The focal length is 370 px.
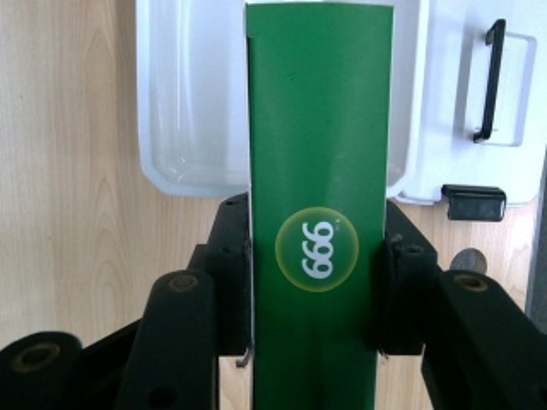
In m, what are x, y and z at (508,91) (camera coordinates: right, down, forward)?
(0.234, -0.113, 0.367)

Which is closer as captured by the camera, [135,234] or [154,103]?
[154,103]

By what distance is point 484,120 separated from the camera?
330 mm

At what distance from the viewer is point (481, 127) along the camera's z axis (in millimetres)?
364

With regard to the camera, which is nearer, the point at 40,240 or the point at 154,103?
the point at 154,103

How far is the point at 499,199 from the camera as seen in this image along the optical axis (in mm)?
368

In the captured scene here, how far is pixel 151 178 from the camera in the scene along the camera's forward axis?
0.218 m

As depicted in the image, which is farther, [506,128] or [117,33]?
[506,128]

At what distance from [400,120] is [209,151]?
172 millimetres

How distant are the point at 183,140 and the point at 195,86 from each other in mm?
50

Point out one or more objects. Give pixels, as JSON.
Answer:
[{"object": "green box", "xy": [318, 214]}]

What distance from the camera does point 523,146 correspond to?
1.240 feet

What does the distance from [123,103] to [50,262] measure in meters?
0.157

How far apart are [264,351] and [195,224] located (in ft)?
0.919

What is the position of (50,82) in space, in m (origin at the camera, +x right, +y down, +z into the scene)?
(-0.189, -0.104, 0.313)

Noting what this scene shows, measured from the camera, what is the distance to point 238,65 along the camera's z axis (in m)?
0.338

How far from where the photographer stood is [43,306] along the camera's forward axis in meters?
0.338

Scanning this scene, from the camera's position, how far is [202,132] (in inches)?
13.40
